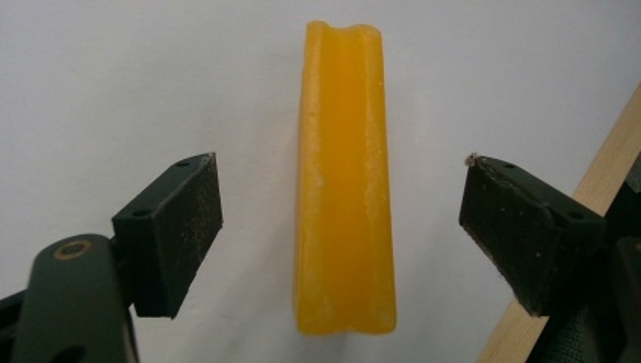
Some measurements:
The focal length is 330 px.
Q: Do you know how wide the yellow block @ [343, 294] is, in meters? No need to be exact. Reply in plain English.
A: The yellow block @ [343, 294] has a width of 0.03 meters.
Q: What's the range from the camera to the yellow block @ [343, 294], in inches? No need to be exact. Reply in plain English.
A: The yellow block @ [343, 294] lies at roughly 4 inches from the camera.
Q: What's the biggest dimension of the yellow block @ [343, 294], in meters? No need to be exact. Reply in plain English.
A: The span of the yellow block @ [343, 294] along its longest direction is 0.10 meters.
